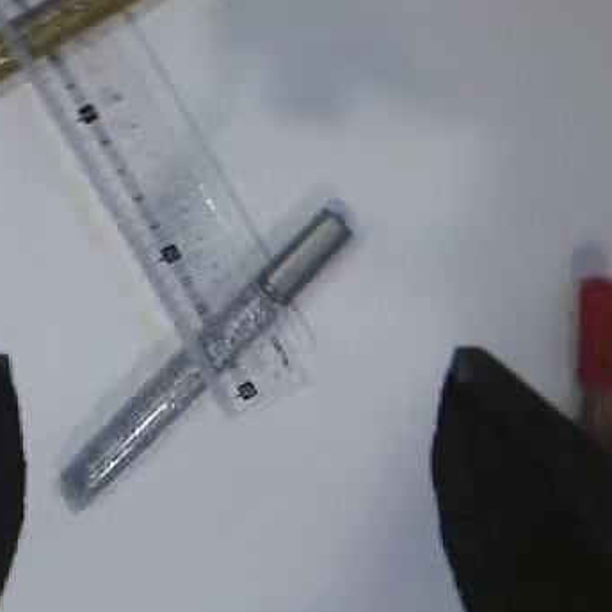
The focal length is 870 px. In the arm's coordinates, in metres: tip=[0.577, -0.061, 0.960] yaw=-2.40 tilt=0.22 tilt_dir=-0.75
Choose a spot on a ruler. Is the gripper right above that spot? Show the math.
Ruler: pixel (146, 162)
Spot straight below the gripper: (225, 164)
Gap right in the image ~ -0.026 m
Gap up in the image ~ 0.001 m
Image right, in the arm's axes = (cos(yaw), sin(yaw)) = (cos(-2.40), sin(-2.40)) = (-0.737, -0.675)
Image up, in the arm's axes = (-sin(yaw), cos(yaw)) = (0.675, -0.737)
Move = gap right * image right + gap up * image up = -0.026 * (-0.737, -0.675) + 0.001 * (0.675, -0.737) = (0.020, 0.017) m
Target = tip + move = (0.577, -0.061) + (0.020, 0.017) = (0.597, -0.044) m
Length of the move = sqrt(0.020**2 + 0.017**2) = 0.026 m
Lined up (within 0.02 m)? 0.026 >= 0.02, so no
